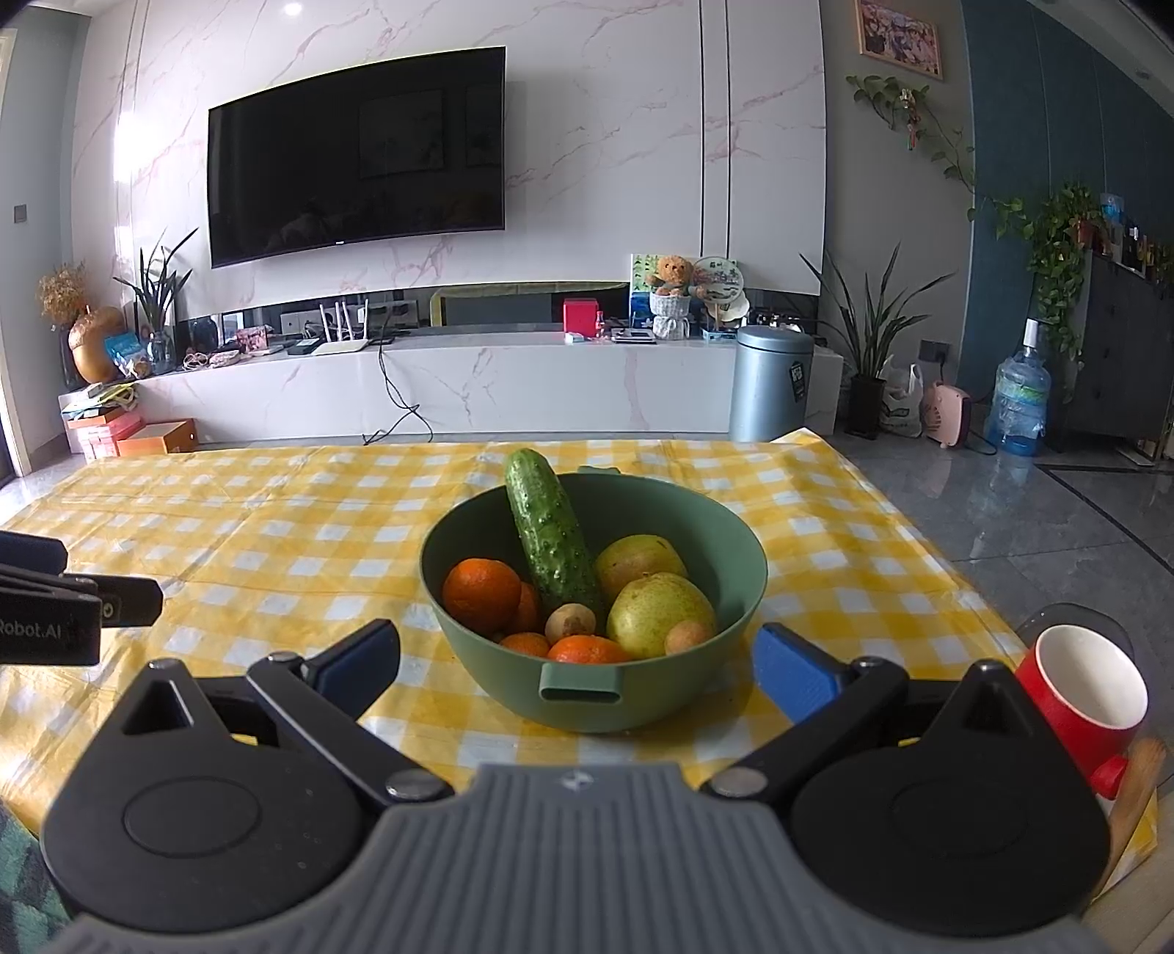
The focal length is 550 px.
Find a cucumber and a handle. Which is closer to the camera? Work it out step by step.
Cucumber: at (551, 544), depth ≈ 32.6 cm
Handle: at (580, 681), depth ≈ 21.2 cm
Comparison: 21.2 < 32.6
Closer to the camera: handle
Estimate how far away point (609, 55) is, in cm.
149.5
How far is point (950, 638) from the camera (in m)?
0.325
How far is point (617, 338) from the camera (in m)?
1.787
